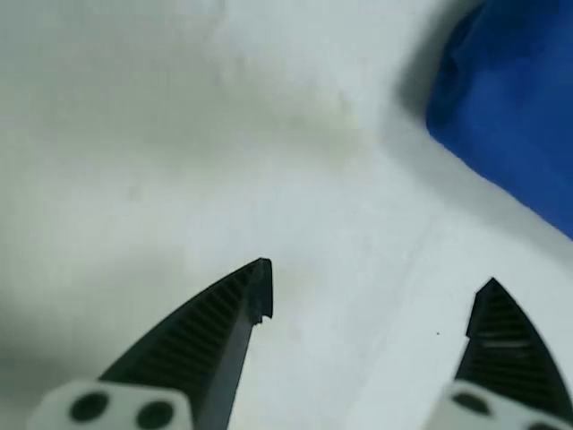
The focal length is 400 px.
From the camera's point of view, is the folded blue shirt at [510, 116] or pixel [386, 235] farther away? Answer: Pixel [386, 235].
